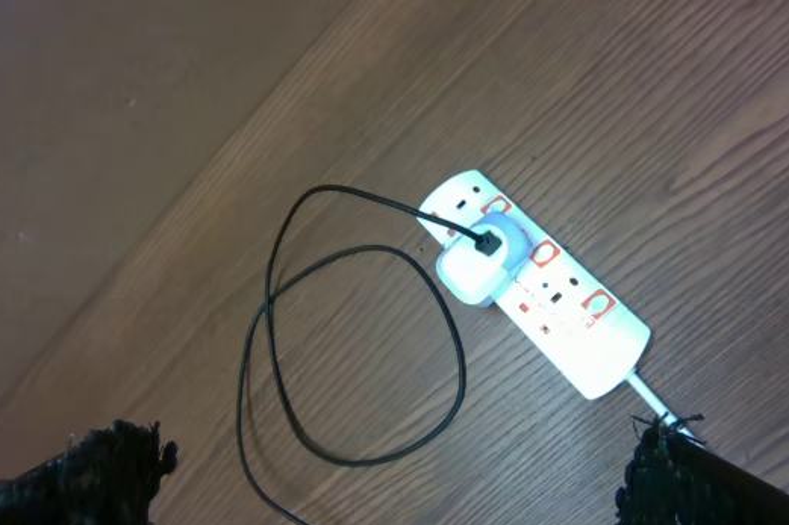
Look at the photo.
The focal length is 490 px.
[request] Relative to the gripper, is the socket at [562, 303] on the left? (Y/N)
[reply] N
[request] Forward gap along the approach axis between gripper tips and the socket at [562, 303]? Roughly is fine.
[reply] 0.24 m
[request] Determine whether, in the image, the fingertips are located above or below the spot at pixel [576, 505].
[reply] above
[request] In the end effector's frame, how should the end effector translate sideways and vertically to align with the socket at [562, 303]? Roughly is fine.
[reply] right by 0.12 m and down by 0.10 m
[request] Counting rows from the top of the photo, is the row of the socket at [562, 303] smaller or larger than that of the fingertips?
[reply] smaller
